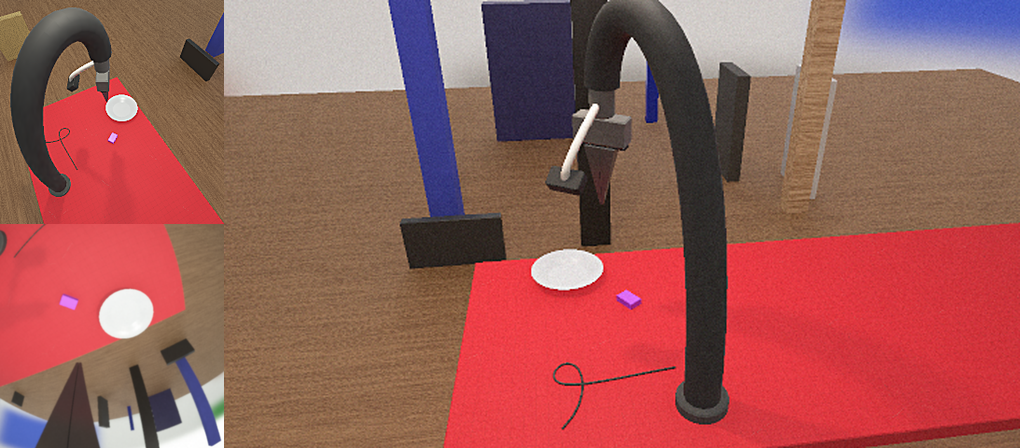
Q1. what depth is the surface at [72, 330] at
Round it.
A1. 38 cm

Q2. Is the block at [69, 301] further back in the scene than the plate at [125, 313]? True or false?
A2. false

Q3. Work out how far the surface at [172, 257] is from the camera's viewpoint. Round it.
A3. 27 cm

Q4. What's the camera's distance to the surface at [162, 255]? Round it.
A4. 26 cm

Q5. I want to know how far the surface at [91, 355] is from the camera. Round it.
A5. 148 cm

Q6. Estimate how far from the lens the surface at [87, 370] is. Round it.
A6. 166 cm

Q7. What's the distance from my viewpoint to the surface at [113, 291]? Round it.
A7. 32 cm

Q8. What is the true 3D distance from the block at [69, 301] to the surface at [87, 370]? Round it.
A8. 150 cm

